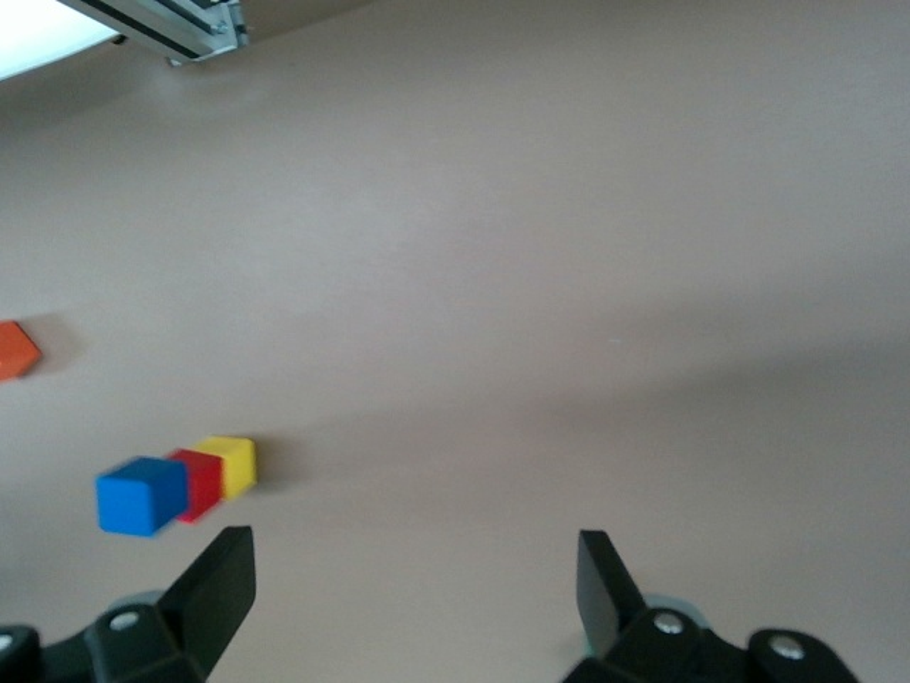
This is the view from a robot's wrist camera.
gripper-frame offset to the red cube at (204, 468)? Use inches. left by 8.8 inches / down by 3.8 inches / forward by 13.4 inches
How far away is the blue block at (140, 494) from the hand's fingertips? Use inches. 15.1 inches
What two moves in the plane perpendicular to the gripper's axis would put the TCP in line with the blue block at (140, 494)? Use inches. left by 9.7 inches / down by 3.8 inches
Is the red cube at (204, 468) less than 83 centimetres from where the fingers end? yep
